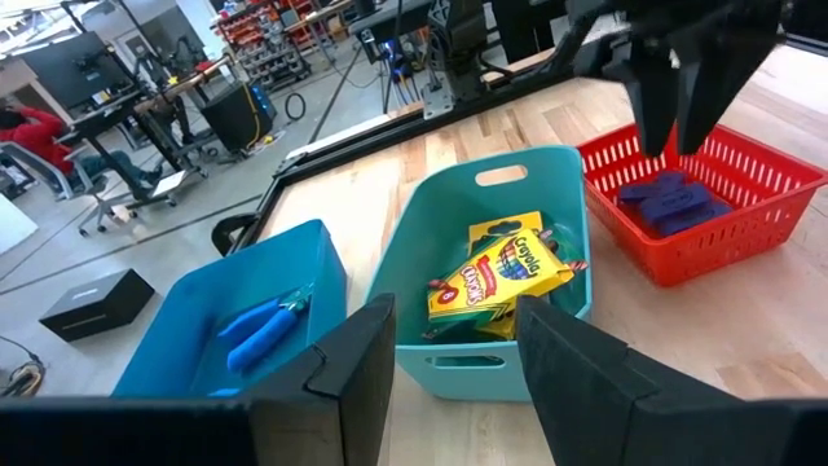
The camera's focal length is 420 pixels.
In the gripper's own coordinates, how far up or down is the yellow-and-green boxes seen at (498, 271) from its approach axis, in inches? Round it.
Move the gripper 3 inches down.
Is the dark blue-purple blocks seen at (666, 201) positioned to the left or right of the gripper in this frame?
Confirmed: right.
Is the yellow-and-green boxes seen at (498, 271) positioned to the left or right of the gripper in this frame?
Confirmed: right.
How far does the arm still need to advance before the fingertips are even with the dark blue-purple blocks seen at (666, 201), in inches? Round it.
9 inches from the fingertips.
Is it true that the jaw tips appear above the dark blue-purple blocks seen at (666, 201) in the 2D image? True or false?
False.
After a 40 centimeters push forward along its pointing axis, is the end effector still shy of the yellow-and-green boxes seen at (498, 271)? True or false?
false
